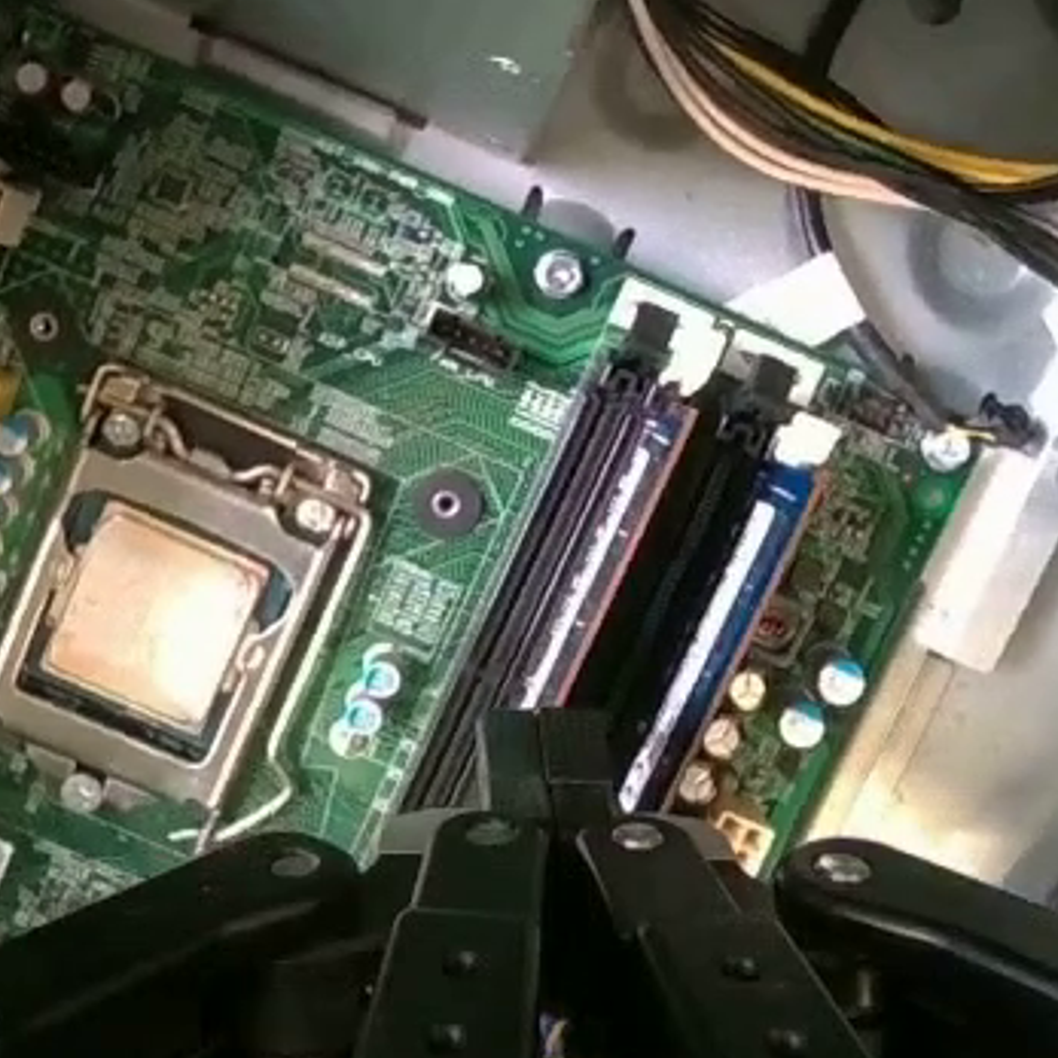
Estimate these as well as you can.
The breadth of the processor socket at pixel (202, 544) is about 50 millimeters.
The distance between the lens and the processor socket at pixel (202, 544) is 204 millimeters.
